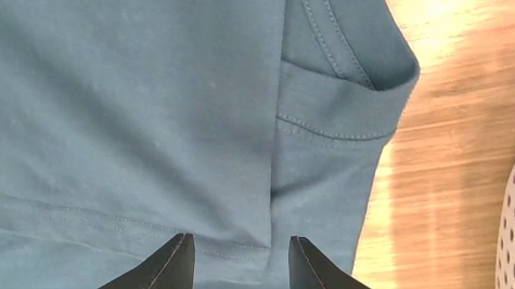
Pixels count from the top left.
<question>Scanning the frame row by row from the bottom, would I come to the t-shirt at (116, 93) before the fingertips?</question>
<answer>no</answer>
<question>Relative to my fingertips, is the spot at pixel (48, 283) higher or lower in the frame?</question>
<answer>lower</answer>
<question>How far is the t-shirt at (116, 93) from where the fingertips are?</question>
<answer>approx. 10.9 cm</answer>
